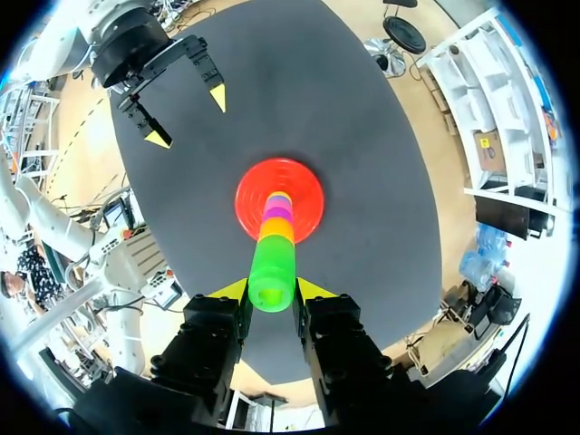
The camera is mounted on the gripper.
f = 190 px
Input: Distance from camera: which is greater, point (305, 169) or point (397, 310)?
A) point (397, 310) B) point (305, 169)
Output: A
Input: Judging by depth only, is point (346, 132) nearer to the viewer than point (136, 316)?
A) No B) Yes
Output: B
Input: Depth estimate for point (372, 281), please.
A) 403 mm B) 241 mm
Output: A
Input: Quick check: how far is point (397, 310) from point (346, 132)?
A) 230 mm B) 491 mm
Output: B
